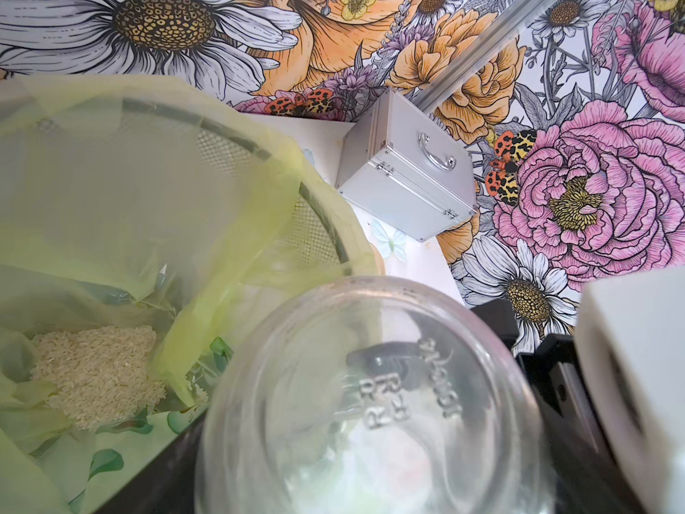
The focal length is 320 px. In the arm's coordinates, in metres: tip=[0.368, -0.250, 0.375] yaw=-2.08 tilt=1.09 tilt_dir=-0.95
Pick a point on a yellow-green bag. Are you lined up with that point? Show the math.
Yellow-green bag: pixel (86, 188)
Going straight down, the gripper lands at: (380, 418)
Gap right in the picture: about -0.104 m
Gap up in the picture: about 0.107 m
Picture right, in the arm's axes = (cos(yaw), sin(yaw)) = (cos(-2.08), sin(-2.08)) = (-0.487, -0.873)
Picture up, in the arm's axes = (-sin(yaw), cos(yaw)) = (0.873, -0.487)
Move = gap right * picture right + gap up * picture up = -0.104 * (-0.487, -0.873) + 0.107 * (0.873, -0.487) = (0.144, 0.039) m
Goal = tip + move = (0.368, -0.250) + (0.144, 0.039) = (0.512, -0.211) m
Length of the move = sqrt(0.144^2 + 0.039^2) = 0.149 m
Lined up (within 0.02 m)? 0.149 >= 0.02, so no
